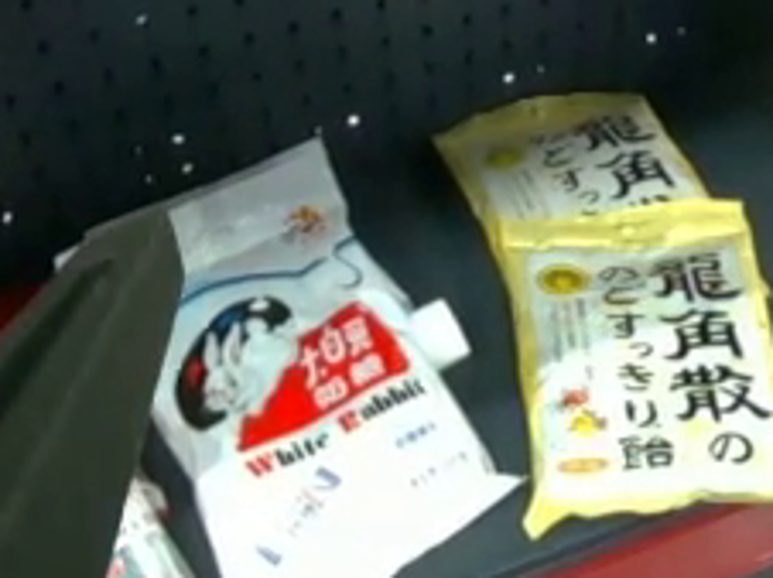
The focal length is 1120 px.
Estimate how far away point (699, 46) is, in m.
0.70
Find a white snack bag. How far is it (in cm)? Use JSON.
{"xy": [326, 446], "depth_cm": 49.2}
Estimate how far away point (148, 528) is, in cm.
46.8
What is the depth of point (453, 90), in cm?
65.8
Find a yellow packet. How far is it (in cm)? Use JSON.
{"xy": [654, 388], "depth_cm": 52.5}
